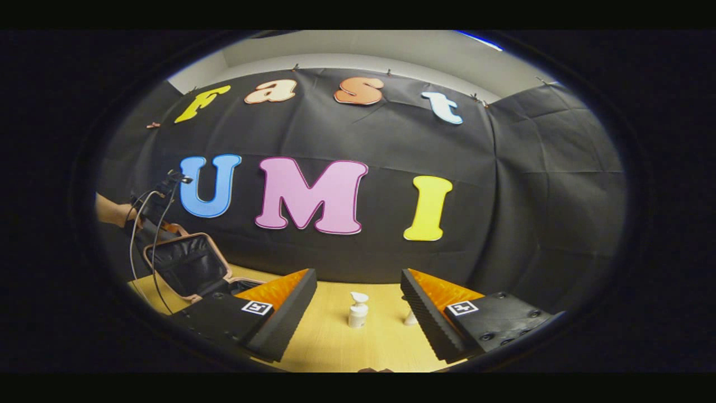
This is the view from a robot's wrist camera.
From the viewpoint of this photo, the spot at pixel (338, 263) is 61.3 centimeters away.
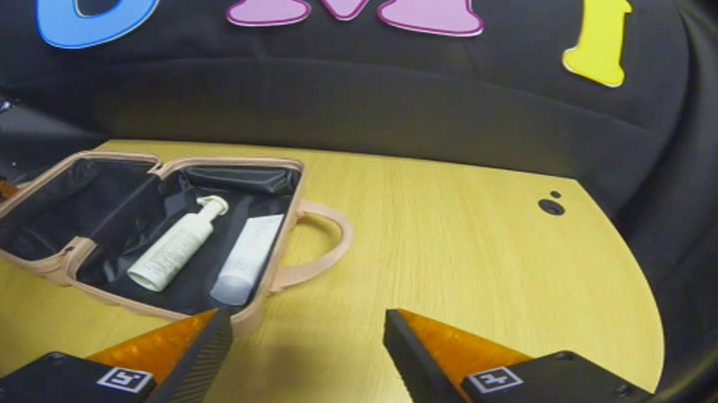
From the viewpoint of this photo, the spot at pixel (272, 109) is 50.4 centimeters away.
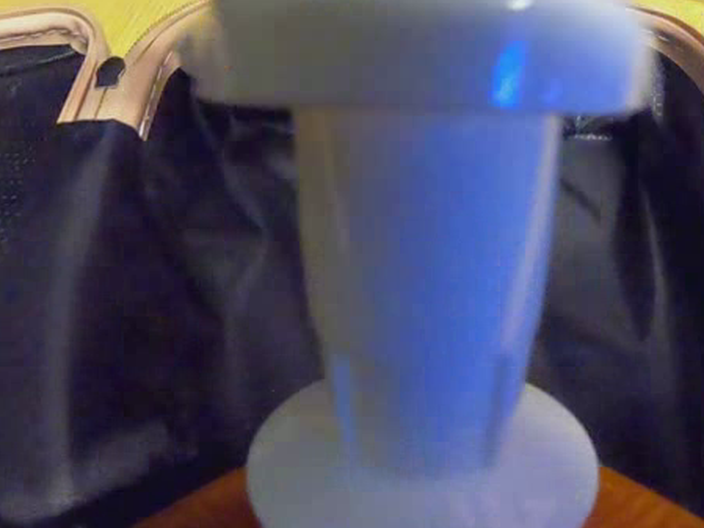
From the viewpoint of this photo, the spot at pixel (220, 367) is 17.1 centimeters away.
